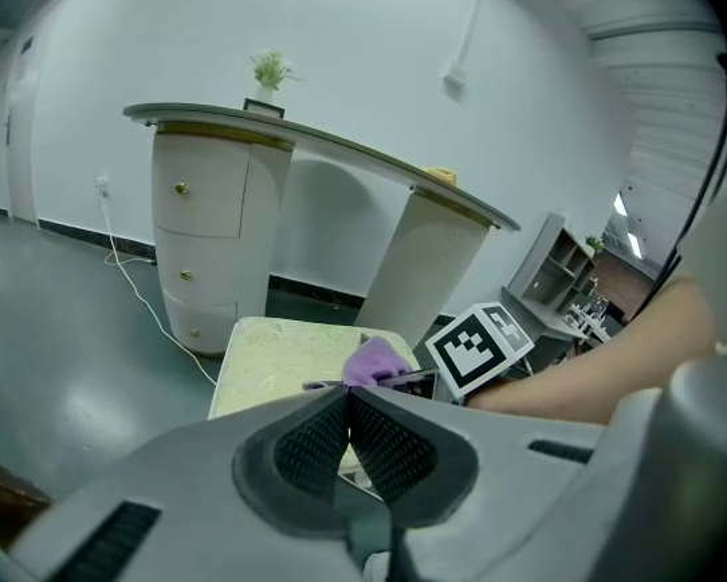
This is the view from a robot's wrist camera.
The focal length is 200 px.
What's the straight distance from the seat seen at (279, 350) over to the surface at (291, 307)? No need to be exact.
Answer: 31 inches
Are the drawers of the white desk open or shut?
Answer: They are shut.
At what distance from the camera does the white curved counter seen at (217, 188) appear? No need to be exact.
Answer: 14 inches
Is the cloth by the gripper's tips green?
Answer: No, it's purple.
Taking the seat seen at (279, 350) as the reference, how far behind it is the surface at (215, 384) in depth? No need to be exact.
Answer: 10 inches
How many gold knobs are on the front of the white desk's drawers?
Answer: There are three gold knobs.
